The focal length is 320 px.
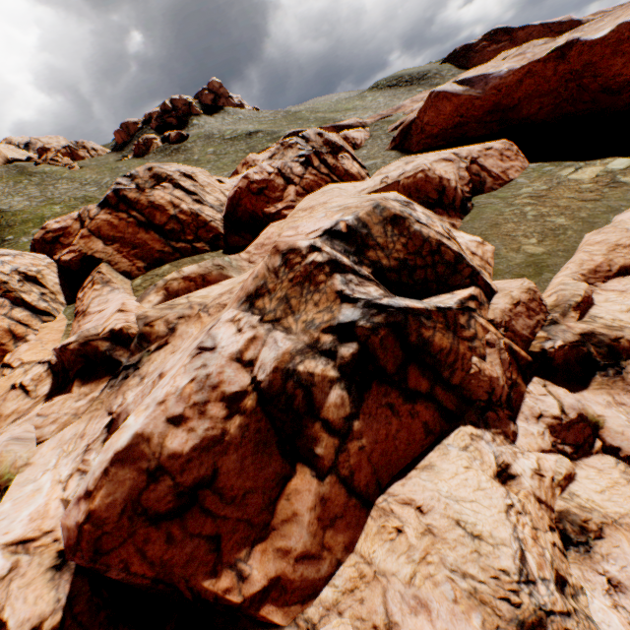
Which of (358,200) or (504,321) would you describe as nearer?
(504,321)

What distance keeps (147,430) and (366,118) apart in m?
59.2

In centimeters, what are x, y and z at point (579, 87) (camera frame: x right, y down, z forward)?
(2402, -2071, 2862)

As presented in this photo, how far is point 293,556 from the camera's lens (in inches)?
276

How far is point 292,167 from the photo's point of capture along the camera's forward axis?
93.9ft

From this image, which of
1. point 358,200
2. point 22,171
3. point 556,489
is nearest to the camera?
point 556,489

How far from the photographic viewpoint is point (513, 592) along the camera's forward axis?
17.5 ft

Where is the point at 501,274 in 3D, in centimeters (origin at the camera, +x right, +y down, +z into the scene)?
(982, -215, 1658)

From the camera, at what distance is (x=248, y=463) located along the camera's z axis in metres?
7.70

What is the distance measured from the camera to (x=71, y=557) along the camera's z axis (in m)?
6.80

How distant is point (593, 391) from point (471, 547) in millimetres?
7326

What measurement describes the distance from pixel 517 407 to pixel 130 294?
968 inches

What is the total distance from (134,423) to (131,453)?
2.15 feet

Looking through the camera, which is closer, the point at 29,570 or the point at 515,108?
the point at 29,570

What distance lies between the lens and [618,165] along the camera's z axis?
22.7 meters

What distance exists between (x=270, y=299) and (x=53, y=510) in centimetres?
923

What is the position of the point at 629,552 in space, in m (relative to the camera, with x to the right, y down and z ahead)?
(7.02, 5.31, 7.03)

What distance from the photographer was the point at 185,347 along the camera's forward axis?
12.6 m

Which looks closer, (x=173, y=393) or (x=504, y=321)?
(x=173, y=393)

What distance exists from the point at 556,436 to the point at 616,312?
5.56 metres

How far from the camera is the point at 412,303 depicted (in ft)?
30.8

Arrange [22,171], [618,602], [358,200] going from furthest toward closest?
[22,171] > [358,200] > [618,602]

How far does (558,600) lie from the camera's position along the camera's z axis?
5609 mm
